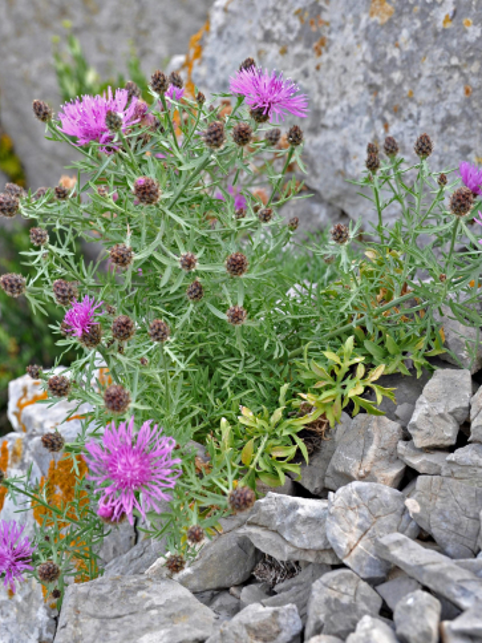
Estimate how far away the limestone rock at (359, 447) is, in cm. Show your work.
Edge pixels: (327, 468), (405, 468)
Real size ≈ 4.3 cm
Apparent size = 405 - 327 = 78 px
Focal length ≈ 1670 px
Depth = focal length · real size / apparent size = 1670 · 4.3 / 78 = 92.1 cm
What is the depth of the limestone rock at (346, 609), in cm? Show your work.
Edge pixels: (307, 605), (382, 605)
Real size ≈ 3.7 cm
Apparent size = 382 - 307 = 75 px
Depth = focal length · real size / apparent size = 1670 · 3.7 / 75 = 82.4 cm
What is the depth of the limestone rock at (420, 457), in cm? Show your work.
Edge pixels: (397, 449), (444, 463)
Real size ≈ 2.7 cm
Apparent size = √((444 - 397)² + (463 - 449)²) = 49 px
Depth = focal length · real size / apparent size = 1670 · 2.7 / 49 = 92.0 cm
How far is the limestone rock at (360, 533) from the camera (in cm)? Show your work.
Edge pixels: (372, 482), (372, 579)
Real size ≈ 5.0 cm
Apparent size = 579 - 482 = 97 px
Depth = focal length · real size / apparent size = 1670 · 5.0 / 97 = 86.1 cm
